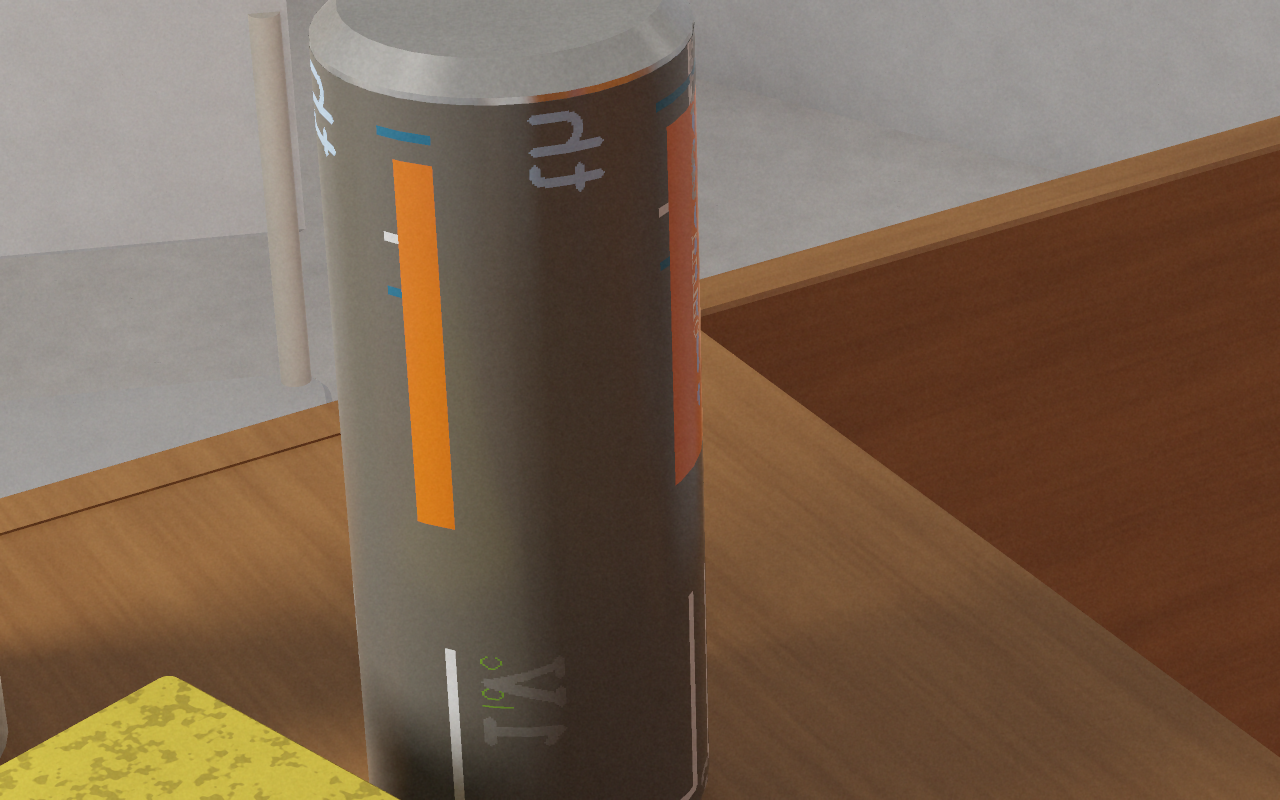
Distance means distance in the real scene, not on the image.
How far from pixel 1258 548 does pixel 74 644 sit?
0.33 meters

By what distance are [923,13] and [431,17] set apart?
404.0 cm

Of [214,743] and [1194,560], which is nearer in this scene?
[214,743]

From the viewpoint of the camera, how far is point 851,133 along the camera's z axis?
4528mm

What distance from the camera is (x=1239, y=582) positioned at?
767 mm

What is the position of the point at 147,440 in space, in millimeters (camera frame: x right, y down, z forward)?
(-437, 36, 2852)

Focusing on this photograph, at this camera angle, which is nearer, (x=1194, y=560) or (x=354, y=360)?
(x=354, y=360)

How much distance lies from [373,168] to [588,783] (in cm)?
10.1

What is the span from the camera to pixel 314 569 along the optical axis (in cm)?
56.6

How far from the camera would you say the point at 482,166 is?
0.42 metres

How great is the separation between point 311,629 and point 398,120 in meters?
0.15

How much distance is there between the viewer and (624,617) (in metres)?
0.46

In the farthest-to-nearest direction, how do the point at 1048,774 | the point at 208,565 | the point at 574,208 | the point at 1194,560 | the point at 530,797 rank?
the point at 1194,560 → the point at 208,565 → the point at 1048,774 → the point at 530,797 → the point at 574,208

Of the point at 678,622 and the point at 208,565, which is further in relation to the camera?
the point at 208,565

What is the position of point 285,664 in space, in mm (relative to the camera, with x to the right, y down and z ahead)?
(-60, 44, 540)

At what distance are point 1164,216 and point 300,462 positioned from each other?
0.21 m

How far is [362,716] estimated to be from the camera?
526mm

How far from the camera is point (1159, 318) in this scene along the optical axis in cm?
71.7

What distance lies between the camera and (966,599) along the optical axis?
55.2cm

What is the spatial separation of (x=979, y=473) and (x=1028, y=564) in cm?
3.2

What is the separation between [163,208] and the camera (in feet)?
9.33

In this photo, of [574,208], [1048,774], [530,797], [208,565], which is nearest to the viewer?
[574,208]

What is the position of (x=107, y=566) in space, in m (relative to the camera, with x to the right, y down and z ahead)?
(-0.094, 0.029, 0.569)
